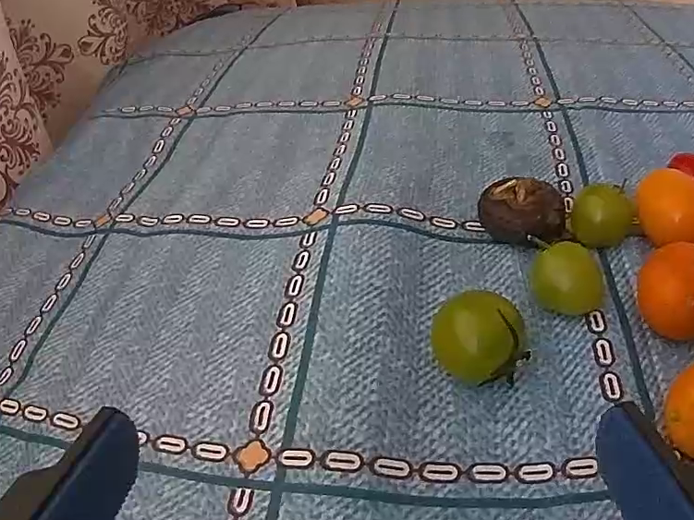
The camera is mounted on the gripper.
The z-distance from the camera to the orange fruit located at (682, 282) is one hundred eighty-eight millimetres.
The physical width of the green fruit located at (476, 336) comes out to thirty-two millimetres.
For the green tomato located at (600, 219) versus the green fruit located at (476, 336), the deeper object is the green tomato.
